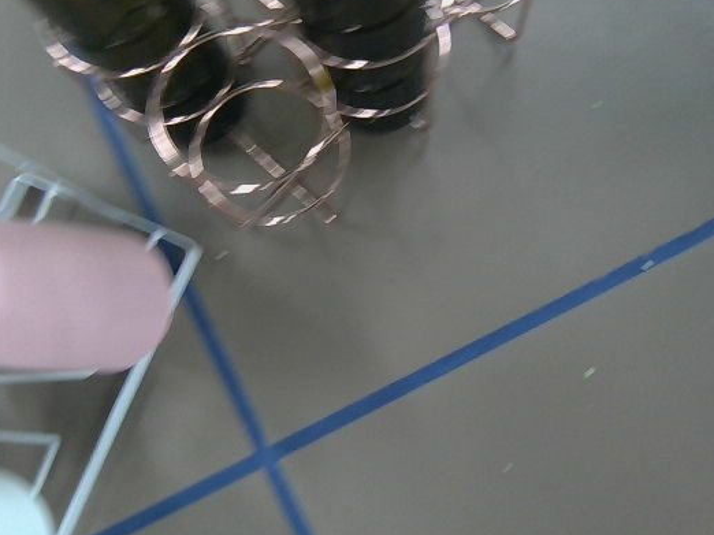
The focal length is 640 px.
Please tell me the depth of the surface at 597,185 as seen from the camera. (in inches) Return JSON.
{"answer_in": 15.8}
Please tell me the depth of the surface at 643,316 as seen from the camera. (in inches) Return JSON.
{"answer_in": 15.1}
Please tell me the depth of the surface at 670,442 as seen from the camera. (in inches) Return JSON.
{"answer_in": 14.5}
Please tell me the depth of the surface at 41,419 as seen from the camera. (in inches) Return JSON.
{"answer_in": 15.7}
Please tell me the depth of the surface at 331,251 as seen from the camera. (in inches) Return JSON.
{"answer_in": 15.9}
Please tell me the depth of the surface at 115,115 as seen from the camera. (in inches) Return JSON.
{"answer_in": 17.1}
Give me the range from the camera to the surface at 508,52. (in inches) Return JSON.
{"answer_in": 16.6}
